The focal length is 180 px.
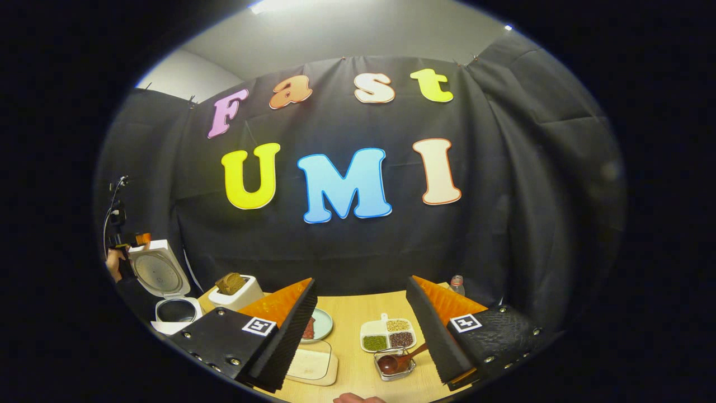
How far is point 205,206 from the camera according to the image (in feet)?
2.167

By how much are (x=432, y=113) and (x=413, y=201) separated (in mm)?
482

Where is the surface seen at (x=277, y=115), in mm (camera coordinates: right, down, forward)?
(-385, -482, 683)

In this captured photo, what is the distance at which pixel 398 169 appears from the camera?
2.270ft

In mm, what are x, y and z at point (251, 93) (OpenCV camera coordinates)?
(-598, -702, 665)

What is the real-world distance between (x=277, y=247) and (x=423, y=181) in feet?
2.280

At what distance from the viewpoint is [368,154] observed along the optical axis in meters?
0.692

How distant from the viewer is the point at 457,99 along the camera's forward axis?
666mm

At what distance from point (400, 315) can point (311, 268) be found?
1.386 ft

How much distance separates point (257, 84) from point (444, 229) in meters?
1.303

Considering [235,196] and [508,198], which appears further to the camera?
[235,196]

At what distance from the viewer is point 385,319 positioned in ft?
1.534

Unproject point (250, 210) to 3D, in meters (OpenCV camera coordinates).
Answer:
(-0.481, 0.023, 0.691)

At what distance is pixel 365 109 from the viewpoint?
690mm

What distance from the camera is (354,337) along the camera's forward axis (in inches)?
15.90

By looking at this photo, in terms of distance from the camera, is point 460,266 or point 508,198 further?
point 460,266

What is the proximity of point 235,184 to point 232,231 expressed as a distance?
251 mm

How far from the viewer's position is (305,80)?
685mm

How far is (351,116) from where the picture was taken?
2.265 ft

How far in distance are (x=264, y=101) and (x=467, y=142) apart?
3.356 feet
